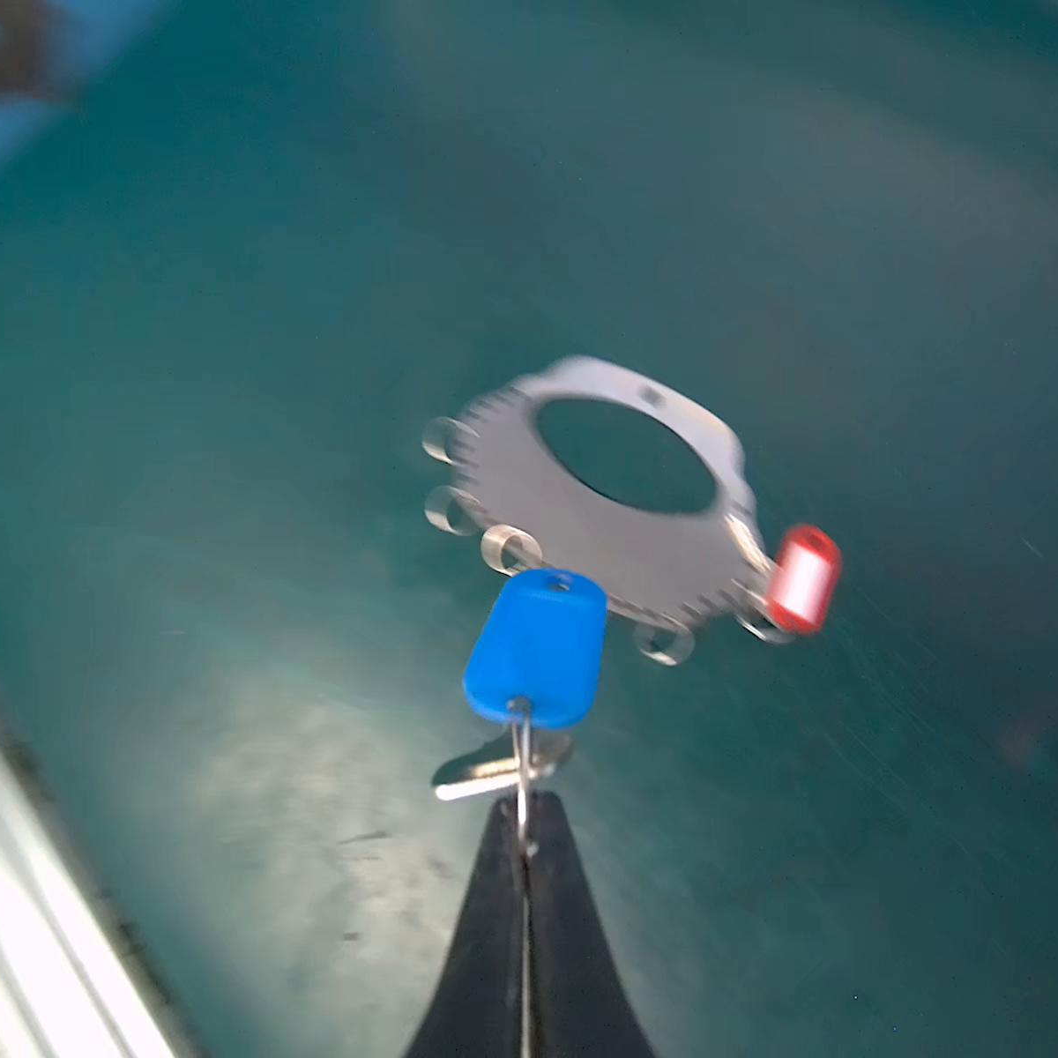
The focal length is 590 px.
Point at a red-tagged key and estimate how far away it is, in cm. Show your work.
Location: (800, 579)
Endpoints: (785, 632), (819, 531)
Span in the image = √((819 − 785)² + (632 − 531)²) = 107 px
Physical span ≈ 4.9 cm
Depth = focal length × physical span / span in the image = 590 × 4.9 / 107 = 27.0 cm
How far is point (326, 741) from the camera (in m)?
0.303
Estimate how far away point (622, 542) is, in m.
0.307
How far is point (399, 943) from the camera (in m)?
0.268
